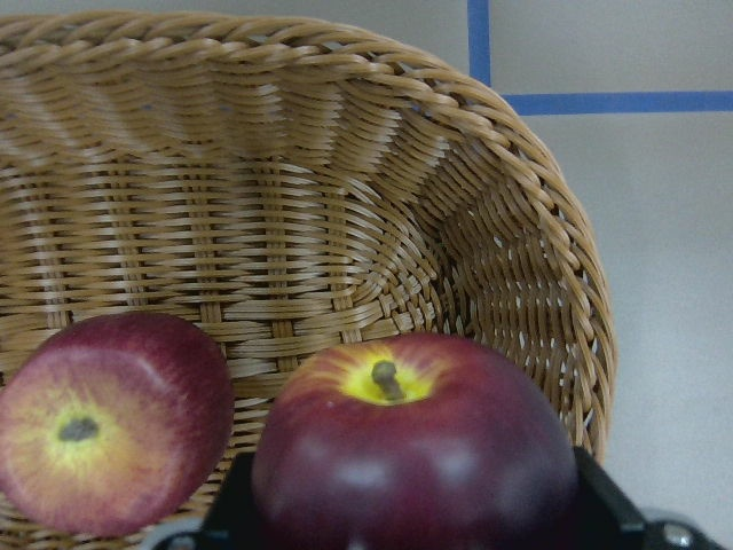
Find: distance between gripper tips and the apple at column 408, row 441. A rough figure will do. 2 inches.
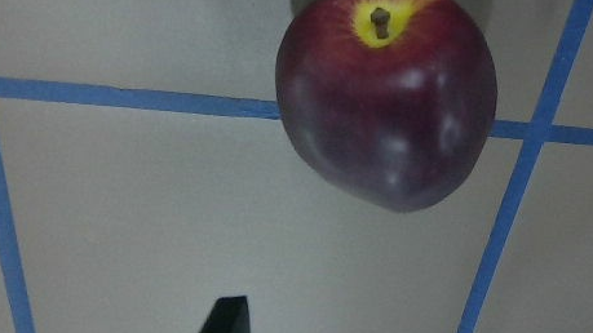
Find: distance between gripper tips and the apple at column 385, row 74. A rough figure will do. 3 inches.
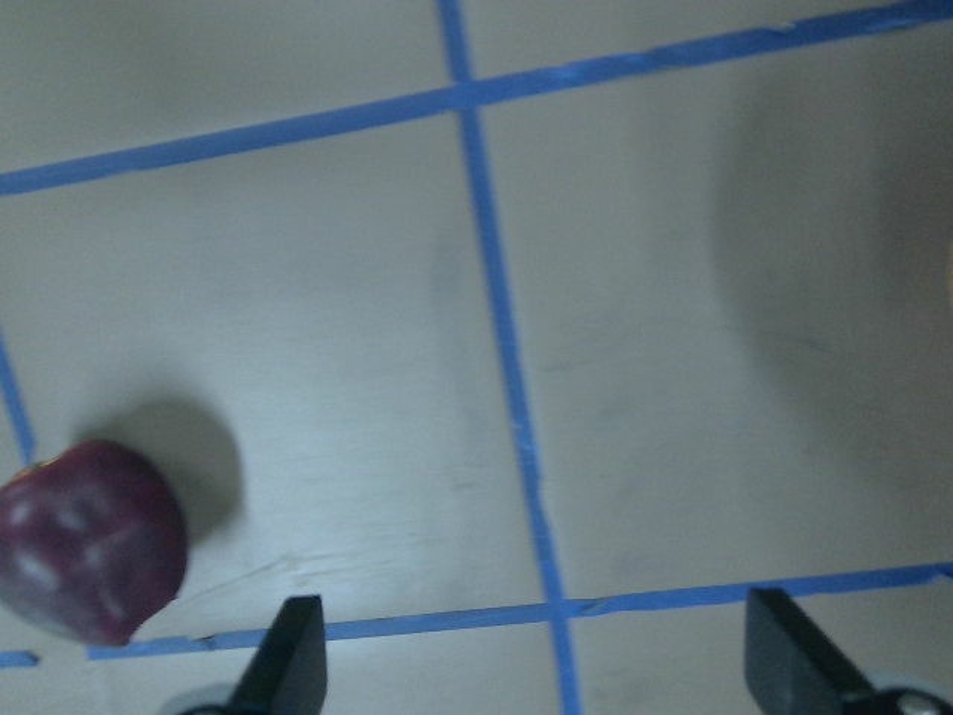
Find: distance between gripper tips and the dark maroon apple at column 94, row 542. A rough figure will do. 9 inches.
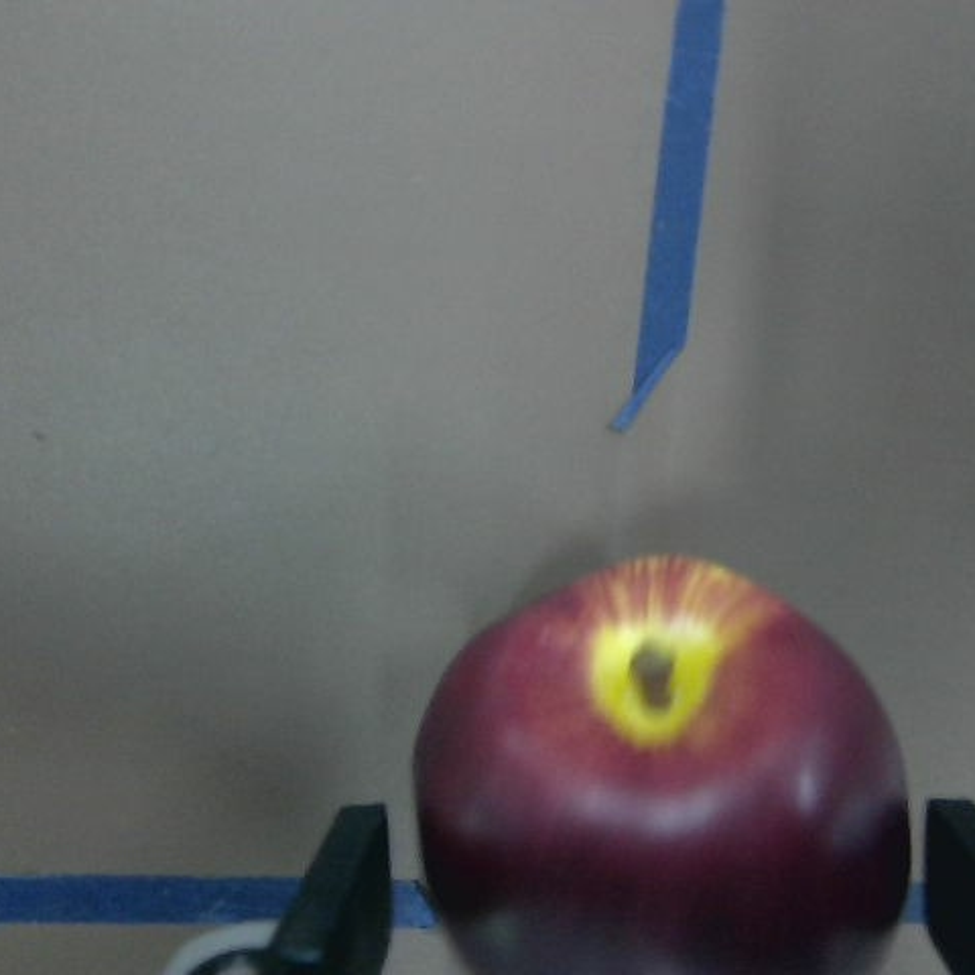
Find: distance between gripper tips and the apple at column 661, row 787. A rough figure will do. 1 inch.
